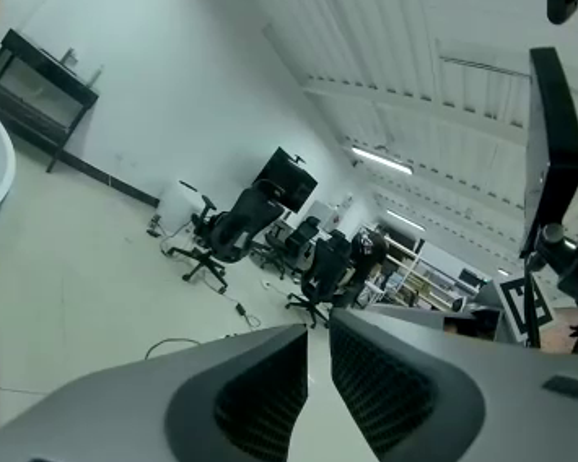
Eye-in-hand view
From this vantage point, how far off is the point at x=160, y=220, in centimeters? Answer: Estimated at 267.9 centimeters.
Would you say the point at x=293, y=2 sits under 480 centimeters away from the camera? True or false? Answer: True.
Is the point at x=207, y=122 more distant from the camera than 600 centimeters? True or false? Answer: False.
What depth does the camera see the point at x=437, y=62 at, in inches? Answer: I'd say 63.6 inches.
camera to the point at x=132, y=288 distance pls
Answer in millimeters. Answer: I'd say 1523 millimeters.
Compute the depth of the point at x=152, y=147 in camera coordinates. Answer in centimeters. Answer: Its depth is about 258.5 centimeters.
